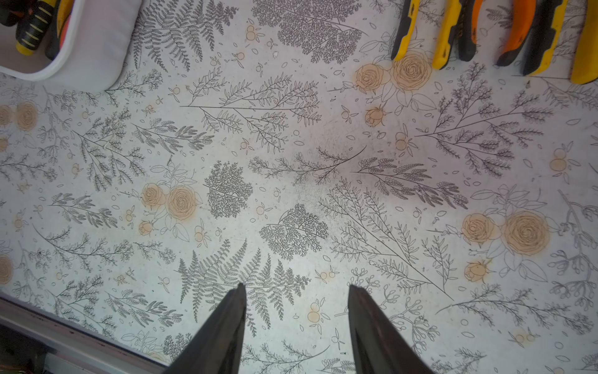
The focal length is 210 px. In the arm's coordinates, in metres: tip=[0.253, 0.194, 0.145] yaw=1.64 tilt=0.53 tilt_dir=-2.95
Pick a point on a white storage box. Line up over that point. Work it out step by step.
White storage box: pixel (86, 66)
Going straight down, the gripper lands at: (304, 240)
Offset right in the picture ≈ -0.232 m
Offset up in the picture ≈ 0.170 m
Picture right, in the arm's axes = (cos(yaw), sin(yaw)) = (cos(1.64), sin(1.64)) = (-0.069, 0.998)
Picture up, in the arm's axes = (-sin(yaw), cos(yaw)) = (-0.998, -0.069)
Move = offset right × picture right + offset up × picture up = -0.232 × (-0.069, 0.998) + 0.170 × (-0.998, -0.069) = (-0.154, -0.243) m
Target = tip + move = (0.253, 0.194) + (-0.154, -0.243) = (0.099, -0.049) m
Distance to move = √((-0.154)² + (-0.243)²) = 0.288 m
Lined up already (within 0.02 m)? 0.288 ≥ 0.02, so no
